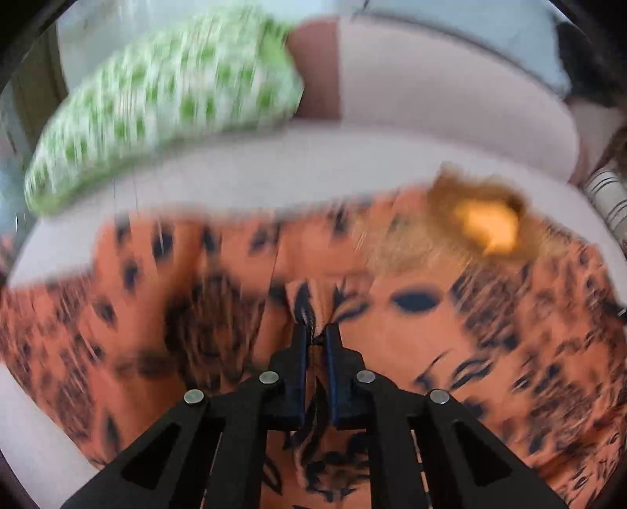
Need the closer of the spot at 293,414 and the spot at 374,304 to the camera. -> The spot at 293,414.
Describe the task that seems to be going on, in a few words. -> gripping and moving floral fabric
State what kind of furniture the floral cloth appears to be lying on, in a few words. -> a pale, cushioned sofa
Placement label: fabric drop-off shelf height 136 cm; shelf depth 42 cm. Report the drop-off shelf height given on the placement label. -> 136 cm
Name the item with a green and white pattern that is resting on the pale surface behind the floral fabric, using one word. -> pillow
Is the green-and-white patterned pillow seen at 165,106 less than 0.1 m from the camera? Answer yes or no. -> No.
How much farther from the camera is the spot at 352,209 than the spot at 424,365? -> 0.061 m.
